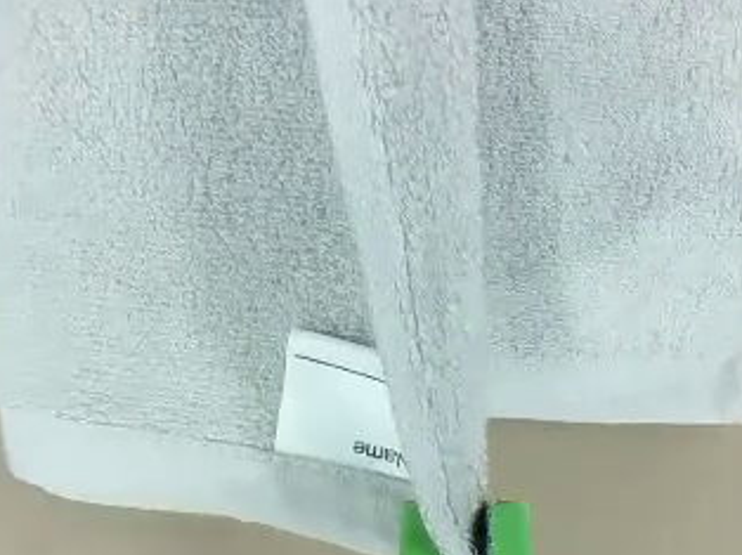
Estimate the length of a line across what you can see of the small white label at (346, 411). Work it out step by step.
Physical span ≈ 3.1 cm
Edge pixels: (336, 461), (361, 346)
Span in pixels = √((361 - 336)² + (461 - 346)²) = 118 px
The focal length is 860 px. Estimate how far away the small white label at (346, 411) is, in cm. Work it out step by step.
Depth = focal length × physical span / span in pixels = 860 × 3.1 / 118 = 22.6 cm
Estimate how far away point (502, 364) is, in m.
0.221
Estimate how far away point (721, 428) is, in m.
0.236
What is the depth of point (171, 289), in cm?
20.6
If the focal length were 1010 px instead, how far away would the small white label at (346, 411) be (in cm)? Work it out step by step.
Depth = focal length × physical span / span in pixels = 1010 × 3.1 / 118 = 26.5 cm
